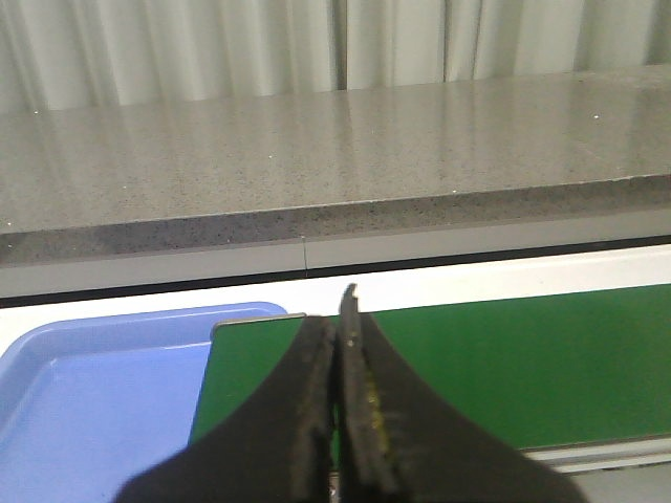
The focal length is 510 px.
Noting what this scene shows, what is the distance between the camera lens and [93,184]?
679 millimetres

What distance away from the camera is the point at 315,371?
88 mm

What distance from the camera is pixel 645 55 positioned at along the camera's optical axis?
3.744 ft

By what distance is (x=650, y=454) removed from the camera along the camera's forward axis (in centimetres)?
31.1

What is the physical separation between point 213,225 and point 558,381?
0.38 m

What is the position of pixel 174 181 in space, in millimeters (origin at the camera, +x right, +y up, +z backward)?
(-210, 60, -669)

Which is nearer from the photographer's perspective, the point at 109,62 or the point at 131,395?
the point at 131,395

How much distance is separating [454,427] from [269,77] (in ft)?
3.63

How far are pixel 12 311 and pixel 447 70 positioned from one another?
3.074 ft

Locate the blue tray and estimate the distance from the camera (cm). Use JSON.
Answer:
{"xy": [94, 388], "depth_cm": 47.0}

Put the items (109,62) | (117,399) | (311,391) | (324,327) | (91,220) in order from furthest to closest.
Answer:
(109,62), (91,220), (117,399), (324,327), (311,391)

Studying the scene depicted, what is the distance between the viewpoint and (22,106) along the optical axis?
111.3 centimetres

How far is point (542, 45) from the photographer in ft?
3.75

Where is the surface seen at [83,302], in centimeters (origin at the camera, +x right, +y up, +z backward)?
(-29.2, -8.6, -59.9)

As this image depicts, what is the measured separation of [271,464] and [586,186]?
611 millimetres

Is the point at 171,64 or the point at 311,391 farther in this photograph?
the point at 171,64

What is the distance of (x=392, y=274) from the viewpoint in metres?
0.62

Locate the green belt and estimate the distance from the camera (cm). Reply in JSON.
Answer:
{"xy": [503, 362], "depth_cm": 37.1}

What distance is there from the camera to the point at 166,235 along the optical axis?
574 millimetres
